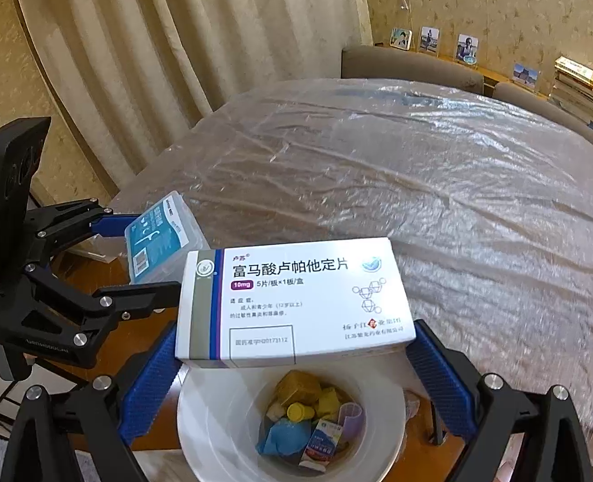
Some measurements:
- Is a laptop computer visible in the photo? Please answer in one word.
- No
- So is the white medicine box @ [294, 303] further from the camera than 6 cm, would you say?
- yes
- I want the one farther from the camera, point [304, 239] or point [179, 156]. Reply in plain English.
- That would be point [179, 156].
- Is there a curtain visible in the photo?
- Yes, a beige curtain.
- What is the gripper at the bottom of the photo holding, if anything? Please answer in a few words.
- A white box with Chinese text.
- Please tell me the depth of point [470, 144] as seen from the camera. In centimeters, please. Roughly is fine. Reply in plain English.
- Around 26 cm.
